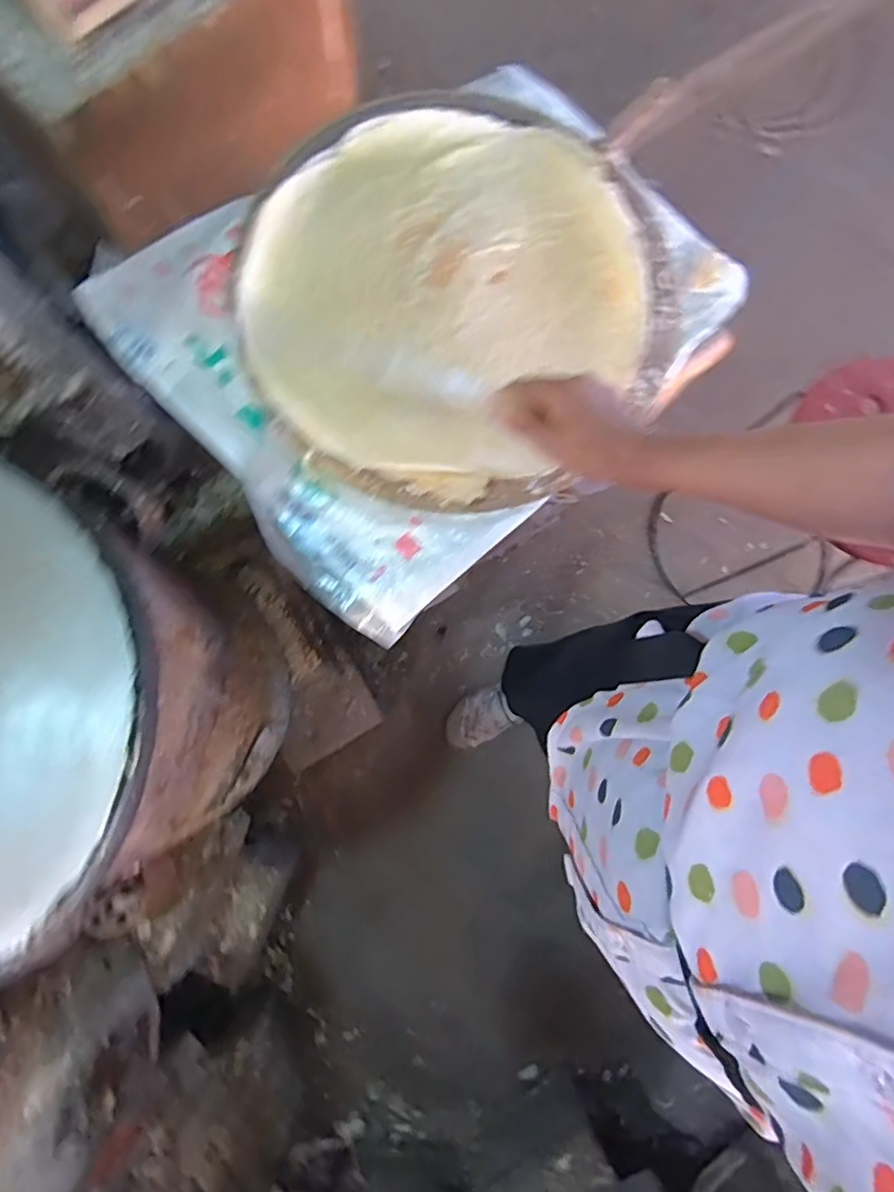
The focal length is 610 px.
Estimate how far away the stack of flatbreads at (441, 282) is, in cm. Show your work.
Opposite edges: (234, 300), (648, 300)
True size ≈ 38.8 cm
Apparent size = 648 − 234 = 414 px
Depth = focal length × true size / apparent size = 610 × 38.8 / 414 = 57.2 cm
